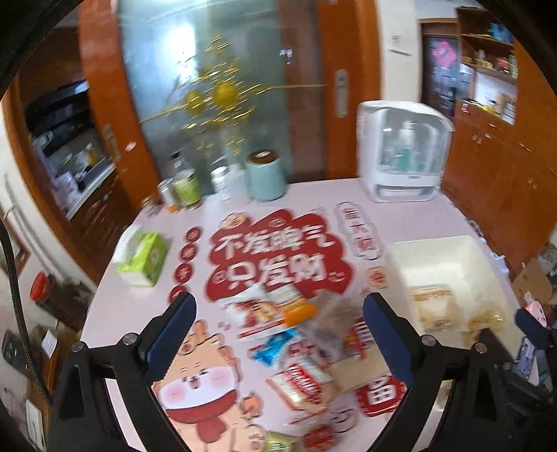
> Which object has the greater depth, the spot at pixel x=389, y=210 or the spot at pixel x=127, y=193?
spot at pixel x=127, y=193
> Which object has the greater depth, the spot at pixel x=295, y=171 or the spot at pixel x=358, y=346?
spot at pixel x=295, y=171
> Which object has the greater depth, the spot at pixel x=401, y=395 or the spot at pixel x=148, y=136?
spot at pixel x=148, y=136
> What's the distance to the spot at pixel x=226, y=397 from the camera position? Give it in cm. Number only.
27.0
